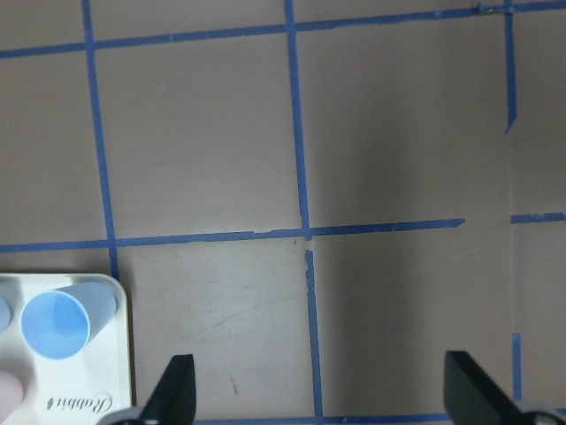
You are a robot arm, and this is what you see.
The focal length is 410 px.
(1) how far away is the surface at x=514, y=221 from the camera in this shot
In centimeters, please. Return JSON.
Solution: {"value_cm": 47.9}
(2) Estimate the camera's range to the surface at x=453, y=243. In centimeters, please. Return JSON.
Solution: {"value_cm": 48.4}
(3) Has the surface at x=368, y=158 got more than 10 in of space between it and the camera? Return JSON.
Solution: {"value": true}
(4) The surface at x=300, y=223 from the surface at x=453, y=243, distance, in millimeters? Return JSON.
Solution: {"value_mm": 182}
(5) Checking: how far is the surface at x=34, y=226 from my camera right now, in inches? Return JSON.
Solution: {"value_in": 20.1}
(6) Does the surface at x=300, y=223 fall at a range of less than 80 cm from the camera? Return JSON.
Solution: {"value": true}
